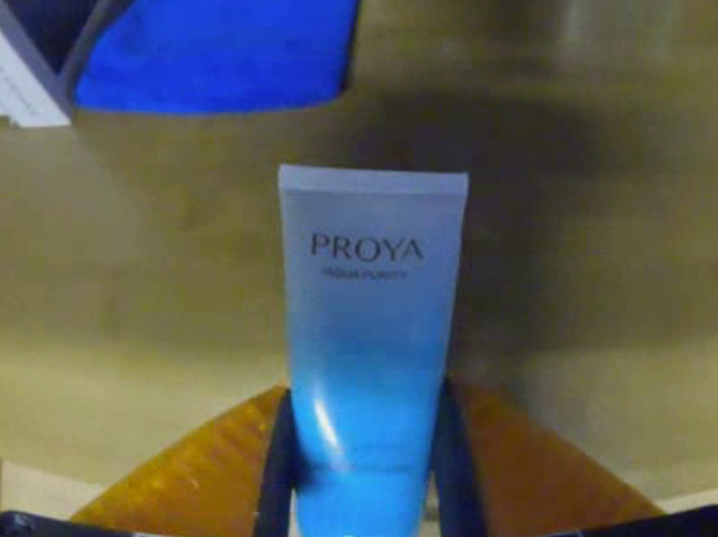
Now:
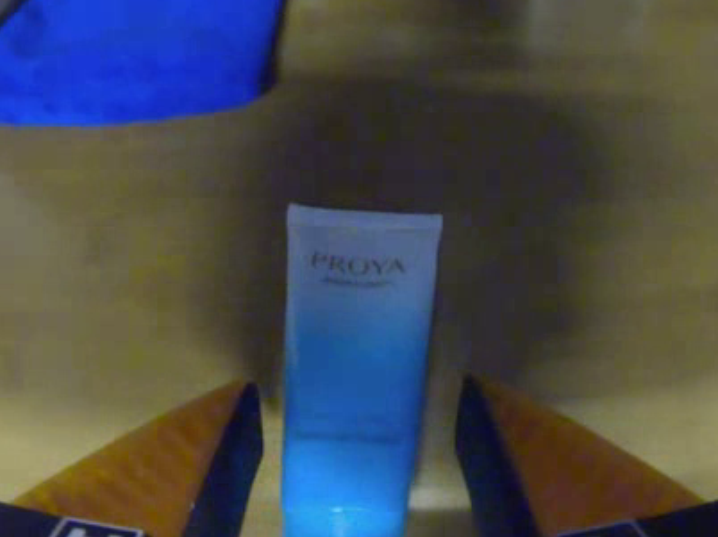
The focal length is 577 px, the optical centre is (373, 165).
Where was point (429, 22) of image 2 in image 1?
[478, 39]
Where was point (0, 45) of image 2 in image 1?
[109, 41]
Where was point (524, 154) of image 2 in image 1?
[553, 149]
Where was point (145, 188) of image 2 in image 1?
[238, 167]
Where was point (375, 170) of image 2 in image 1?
[432, 158]
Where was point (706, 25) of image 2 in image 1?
[716, 47]
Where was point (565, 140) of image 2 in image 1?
[588, 139]
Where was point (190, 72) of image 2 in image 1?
[278, 73]
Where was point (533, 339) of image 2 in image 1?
[555, 295]
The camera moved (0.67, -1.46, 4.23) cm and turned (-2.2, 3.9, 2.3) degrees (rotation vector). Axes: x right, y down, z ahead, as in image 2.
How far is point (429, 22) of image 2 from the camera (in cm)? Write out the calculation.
In image 1: (478, 39)
Lens distortion: too large to triangulate
Estimated depth ≈ 23.2 cm
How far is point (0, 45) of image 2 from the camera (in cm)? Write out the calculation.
In image 1: (109, 41)
Lens distortion: too large to triangulate
Estimated depth ≈ 20.3 cm
